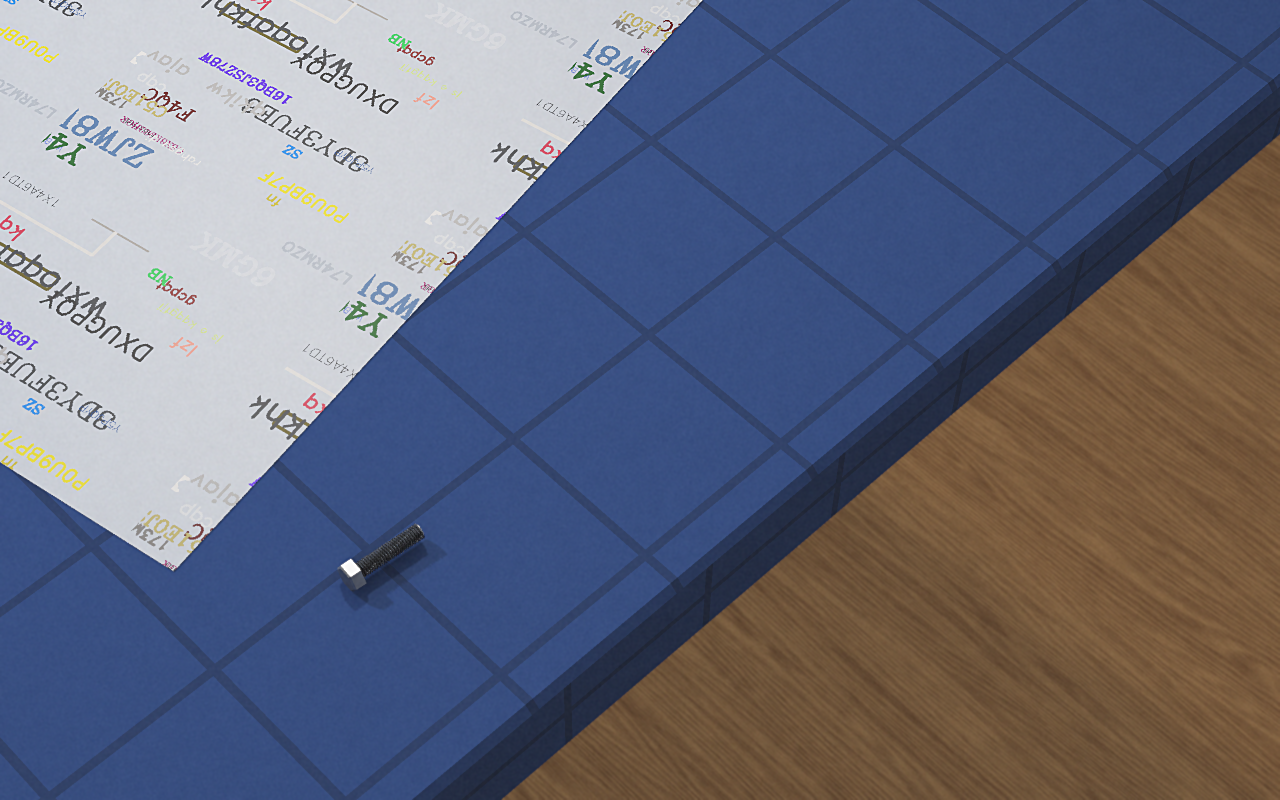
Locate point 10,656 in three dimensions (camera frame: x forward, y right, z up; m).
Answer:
(0.502, -0.134, -0.055)

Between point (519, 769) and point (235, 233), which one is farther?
point (235, 233)

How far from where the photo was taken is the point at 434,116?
593 millimetres

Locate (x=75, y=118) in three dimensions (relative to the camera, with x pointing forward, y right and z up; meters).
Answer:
(0.592, -0.142, 0.071)

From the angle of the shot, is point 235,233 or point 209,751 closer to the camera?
point 209,751

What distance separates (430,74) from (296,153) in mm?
42

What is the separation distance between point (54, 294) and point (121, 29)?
0.087 m

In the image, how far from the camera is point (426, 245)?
56.9 centimetres

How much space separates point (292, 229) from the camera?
572mm

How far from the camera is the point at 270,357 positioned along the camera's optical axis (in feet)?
1.801

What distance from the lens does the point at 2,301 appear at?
55.8cm

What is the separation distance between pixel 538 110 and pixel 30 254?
130 millimetres

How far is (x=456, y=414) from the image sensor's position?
540 millimetres

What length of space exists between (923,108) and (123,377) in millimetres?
210

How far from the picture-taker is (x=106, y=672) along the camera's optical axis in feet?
1.642

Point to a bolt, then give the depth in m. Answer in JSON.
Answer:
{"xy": [378, 557], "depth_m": 0.512}

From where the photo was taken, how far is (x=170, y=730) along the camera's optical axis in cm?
49.3

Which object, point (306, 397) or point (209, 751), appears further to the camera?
point (306, 397)
